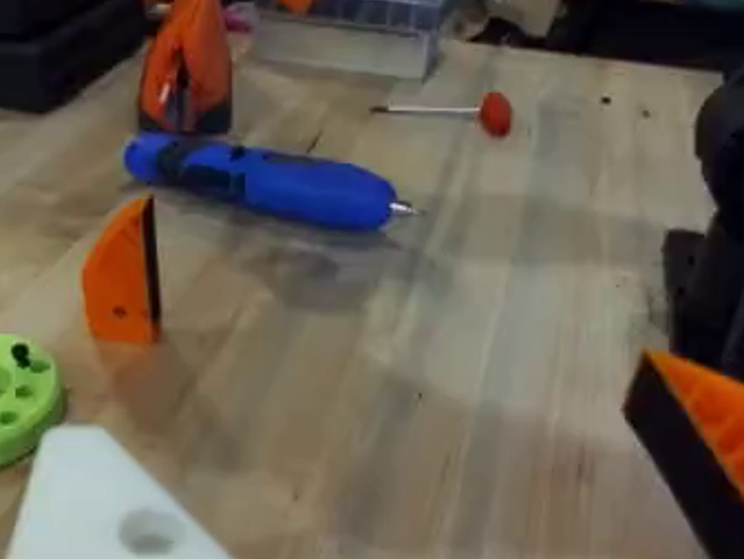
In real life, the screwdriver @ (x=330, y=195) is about 0.216 metres long.
